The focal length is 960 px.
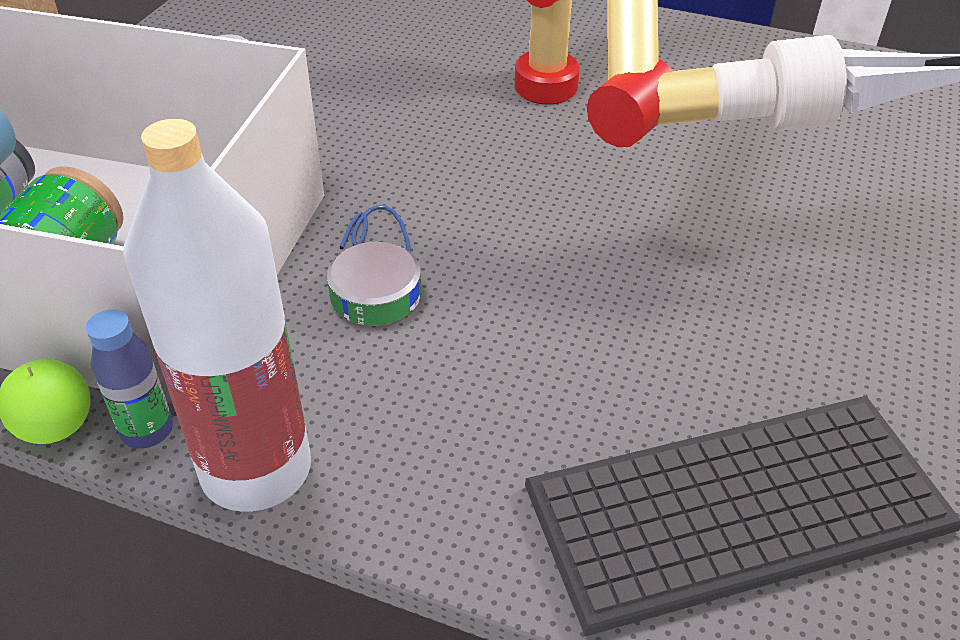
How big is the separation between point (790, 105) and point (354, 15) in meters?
0.68

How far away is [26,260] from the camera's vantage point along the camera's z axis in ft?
2.35

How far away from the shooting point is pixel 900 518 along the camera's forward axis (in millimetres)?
712

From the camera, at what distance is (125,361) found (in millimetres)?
707

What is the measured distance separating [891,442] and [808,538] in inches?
4.87

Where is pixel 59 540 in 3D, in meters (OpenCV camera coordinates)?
(-0.782, 0.410, 1.777)

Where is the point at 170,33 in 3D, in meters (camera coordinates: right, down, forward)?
(-0.293, -0.271, 0.904)

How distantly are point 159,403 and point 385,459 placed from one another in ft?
0.60

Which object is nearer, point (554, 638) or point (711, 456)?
point (554, 638)

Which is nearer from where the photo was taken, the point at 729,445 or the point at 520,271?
the point at 729,445

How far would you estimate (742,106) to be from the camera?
82.6 cm

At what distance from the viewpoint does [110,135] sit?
3.326 ft

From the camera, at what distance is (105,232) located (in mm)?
883

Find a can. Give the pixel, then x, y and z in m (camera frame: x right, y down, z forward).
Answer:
(374, 283), at (-0.095, -0.033, 0.858)

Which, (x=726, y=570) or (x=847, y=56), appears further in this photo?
(x=847, y=56)

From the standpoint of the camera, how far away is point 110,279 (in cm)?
70.7

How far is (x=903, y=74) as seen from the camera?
81.1cm

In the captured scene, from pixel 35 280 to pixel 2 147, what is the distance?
217 mm
